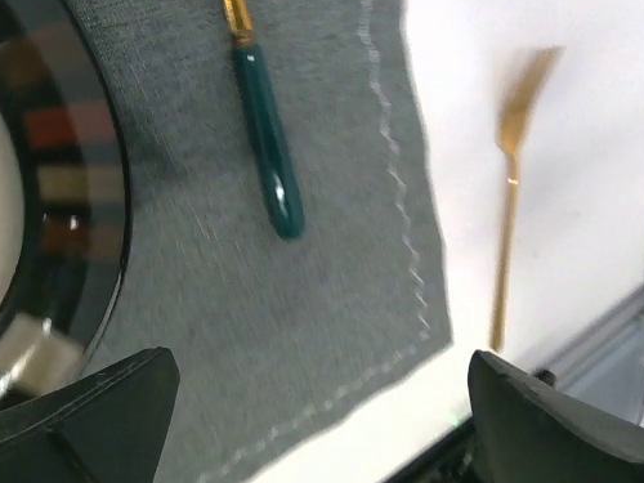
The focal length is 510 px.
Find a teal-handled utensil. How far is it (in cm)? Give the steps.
Location: (268, 143)
Opposite edges: (245, 116), (276, 109)
Apparent span = √((276 - 245)² + (116 - 109)²) = 32 px
True span ≈ 1.3 cm
Distance from the camera = focal length · true span / apparent span = 510 · 1.3 / 32 = 20.7 cm
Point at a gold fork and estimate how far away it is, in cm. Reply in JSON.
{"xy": [508, 220], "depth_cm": 33.2}
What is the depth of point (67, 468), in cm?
9.4
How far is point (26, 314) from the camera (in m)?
0.178
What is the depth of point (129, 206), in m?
0.176
